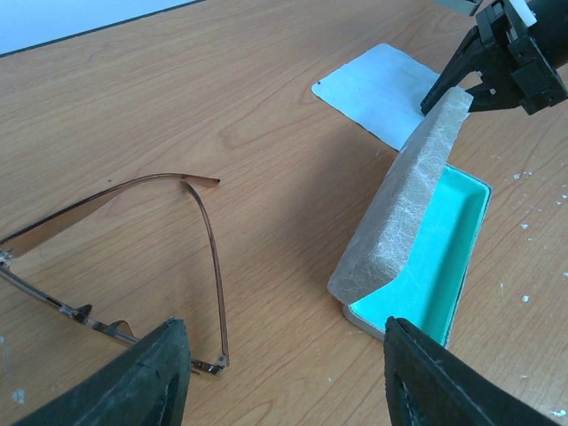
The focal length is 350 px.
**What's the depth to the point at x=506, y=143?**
about 34.2 centimeters

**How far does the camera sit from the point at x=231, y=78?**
about 34.2 centimeters

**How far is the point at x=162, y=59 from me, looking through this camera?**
about 34.5 centimeters

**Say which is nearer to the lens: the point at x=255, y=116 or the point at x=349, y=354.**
the point at x=349, y=354

